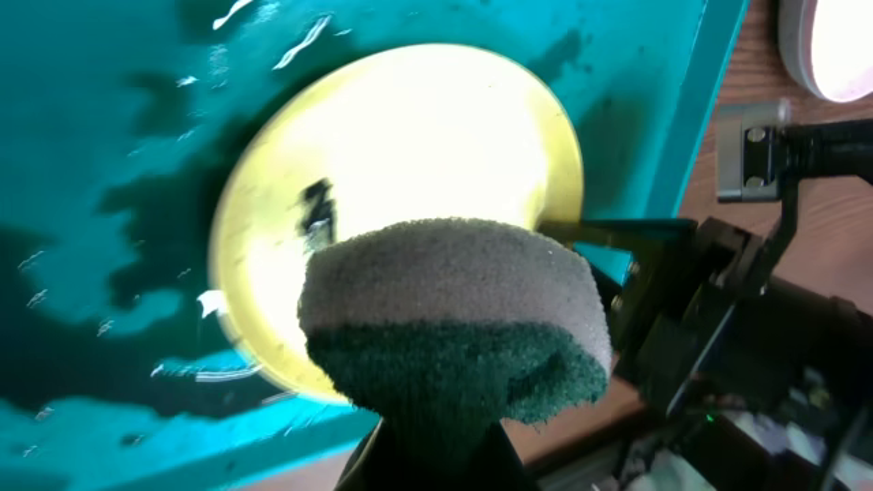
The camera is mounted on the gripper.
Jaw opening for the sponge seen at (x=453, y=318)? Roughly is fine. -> 5 cm
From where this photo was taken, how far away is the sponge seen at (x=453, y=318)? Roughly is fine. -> 6 cm
